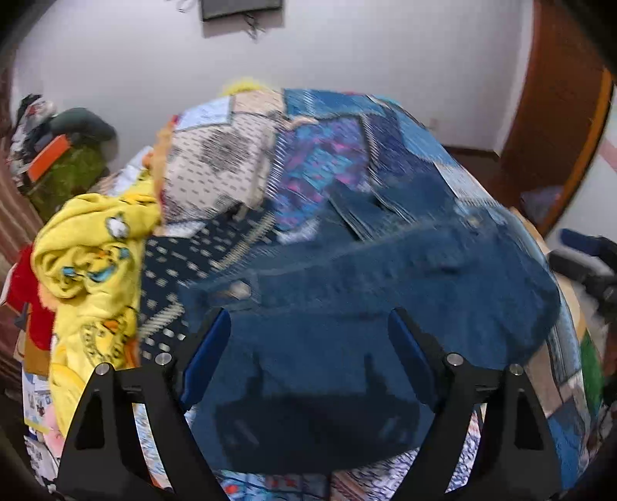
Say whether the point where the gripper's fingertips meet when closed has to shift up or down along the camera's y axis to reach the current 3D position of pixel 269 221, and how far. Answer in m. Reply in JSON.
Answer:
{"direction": "up", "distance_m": 0.075}

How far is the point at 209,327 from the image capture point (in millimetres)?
87

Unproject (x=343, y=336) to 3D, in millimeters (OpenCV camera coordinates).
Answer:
(32, 80, 207)

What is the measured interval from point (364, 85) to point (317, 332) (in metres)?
1.462

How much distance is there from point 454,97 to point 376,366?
188.9cm

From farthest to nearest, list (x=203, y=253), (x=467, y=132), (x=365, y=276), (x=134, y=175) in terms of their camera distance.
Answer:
1. (x=467, y=132)
2. (x=134, y=175)
3. (x=203, y=253)
4. (x=365, y=276)

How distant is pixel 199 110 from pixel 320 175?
358 millimetres

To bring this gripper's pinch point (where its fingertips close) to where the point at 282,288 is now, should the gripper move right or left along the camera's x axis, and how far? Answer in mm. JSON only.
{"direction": "left", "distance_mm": 26}

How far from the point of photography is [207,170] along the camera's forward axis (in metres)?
0.403

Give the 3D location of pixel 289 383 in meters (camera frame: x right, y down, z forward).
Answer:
(-0.017, 0.118, 0.185)

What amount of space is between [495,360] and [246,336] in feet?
0.882

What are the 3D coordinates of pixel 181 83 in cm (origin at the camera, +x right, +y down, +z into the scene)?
(-69.5, -90.4, 91.3)

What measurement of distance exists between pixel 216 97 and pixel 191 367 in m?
1.408

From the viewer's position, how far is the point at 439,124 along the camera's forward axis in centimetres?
142.4

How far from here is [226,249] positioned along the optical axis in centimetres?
31.4

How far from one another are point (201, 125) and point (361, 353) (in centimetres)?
50.1

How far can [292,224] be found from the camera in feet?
1.195

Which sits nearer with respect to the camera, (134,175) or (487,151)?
(134,175)

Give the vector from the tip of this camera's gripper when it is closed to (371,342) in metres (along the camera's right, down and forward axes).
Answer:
(0.058, 0.050, 0.070)

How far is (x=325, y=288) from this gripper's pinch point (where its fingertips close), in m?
0.100

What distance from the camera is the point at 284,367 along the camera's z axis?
193mm

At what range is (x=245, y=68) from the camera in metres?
0.959

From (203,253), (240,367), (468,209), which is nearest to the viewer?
(240,367)

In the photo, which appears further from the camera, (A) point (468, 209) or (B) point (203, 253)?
(A) point (468, 209)

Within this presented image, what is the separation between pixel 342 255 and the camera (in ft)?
0.791

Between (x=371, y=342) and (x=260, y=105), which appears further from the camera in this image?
(x=260, y=105)

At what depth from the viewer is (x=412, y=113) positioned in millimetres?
1336
